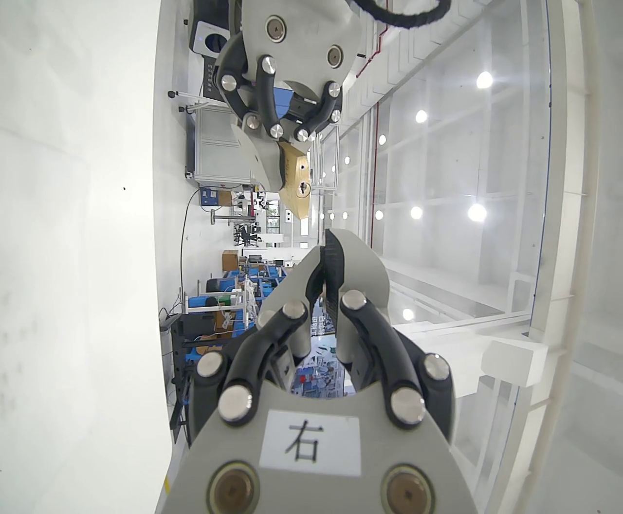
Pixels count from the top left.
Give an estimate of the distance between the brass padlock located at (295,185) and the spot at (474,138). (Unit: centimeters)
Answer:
approx 406.3 cm
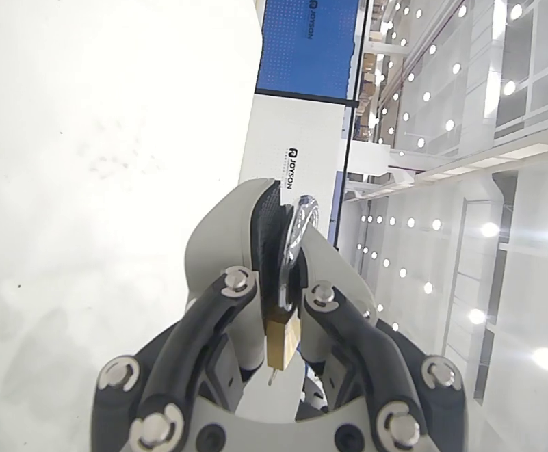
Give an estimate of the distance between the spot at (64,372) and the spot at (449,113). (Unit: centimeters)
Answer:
approx 911.3 cm
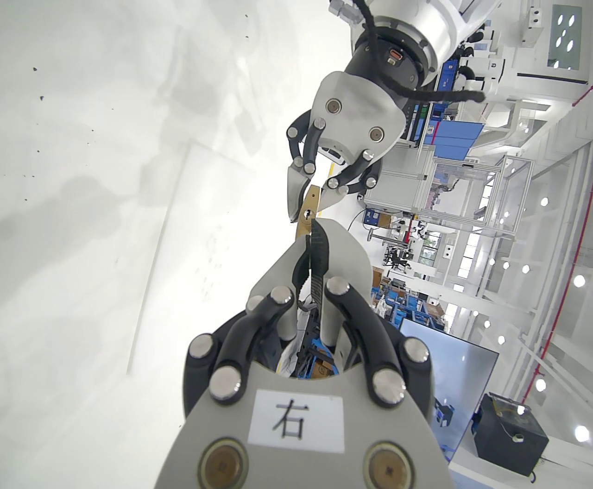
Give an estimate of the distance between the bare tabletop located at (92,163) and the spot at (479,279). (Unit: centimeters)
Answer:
approx 854.4 cm
